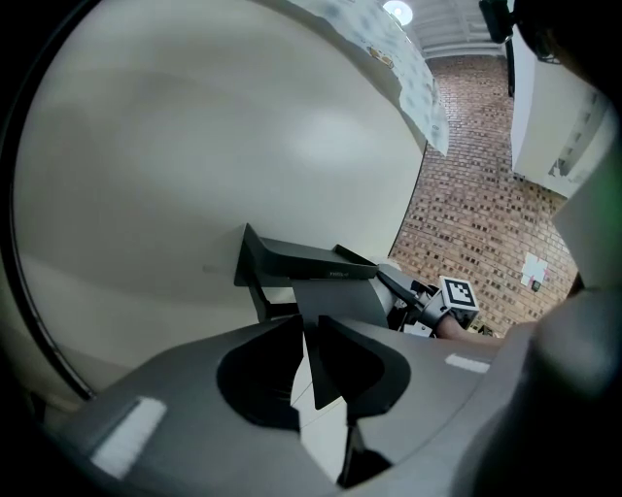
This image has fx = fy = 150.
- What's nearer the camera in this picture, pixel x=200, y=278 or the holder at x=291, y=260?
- the holder at x=291, y=260
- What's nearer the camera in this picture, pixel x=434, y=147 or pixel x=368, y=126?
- pixel x=368, y=126
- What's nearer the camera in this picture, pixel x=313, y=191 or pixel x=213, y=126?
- pixel x=213, y=126
